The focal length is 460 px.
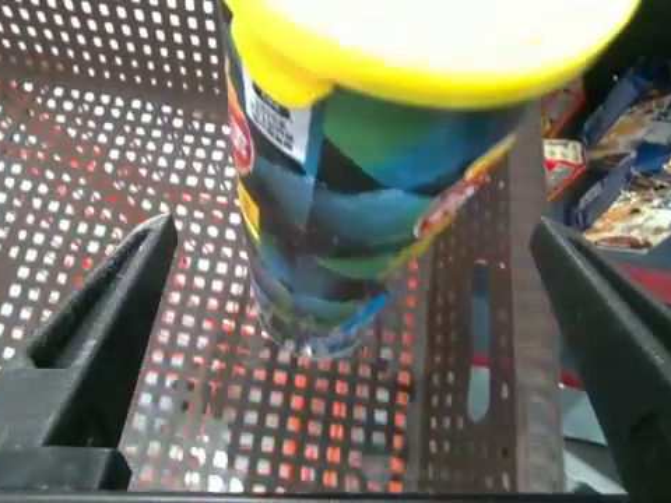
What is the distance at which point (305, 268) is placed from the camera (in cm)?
12.8

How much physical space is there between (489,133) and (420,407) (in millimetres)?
192

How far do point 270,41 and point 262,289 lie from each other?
12.5 cm

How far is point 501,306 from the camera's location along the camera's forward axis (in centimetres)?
19.8

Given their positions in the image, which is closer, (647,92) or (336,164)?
(336,164)

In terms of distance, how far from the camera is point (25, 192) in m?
0.263

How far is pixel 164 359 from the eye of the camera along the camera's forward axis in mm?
231

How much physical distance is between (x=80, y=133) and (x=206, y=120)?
80 millimetres

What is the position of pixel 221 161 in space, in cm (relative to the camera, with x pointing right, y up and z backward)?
(-7.2, 5.7, -28.7)

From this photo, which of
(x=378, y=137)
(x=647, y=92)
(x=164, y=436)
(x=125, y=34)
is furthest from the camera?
(x=647, y=92)

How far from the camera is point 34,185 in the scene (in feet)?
0.870

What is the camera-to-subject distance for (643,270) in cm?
63.6

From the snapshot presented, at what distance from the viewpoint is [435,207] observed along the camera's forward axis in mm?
98

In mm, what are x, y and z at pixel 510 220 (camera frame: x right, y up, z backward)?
(78, 14, -207)

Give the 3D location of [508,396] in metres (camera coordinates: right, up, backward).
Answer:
(0.067, -0.056, -0.178)

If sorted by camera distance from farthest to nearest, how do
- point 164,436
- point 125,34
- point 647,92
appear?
point 647,92 > point 125,34 > point 164,436

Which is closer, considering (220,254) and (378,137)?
(378,137)

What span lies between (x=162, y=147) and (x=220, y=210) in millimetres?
60

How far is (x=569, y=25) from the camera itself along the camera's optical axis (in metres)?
0.062

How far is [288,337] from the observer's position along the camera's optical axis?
210mm

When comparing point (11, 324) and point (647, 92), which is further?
point (647, 92)

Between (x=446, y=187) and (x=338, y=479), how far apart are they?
0.586 feet
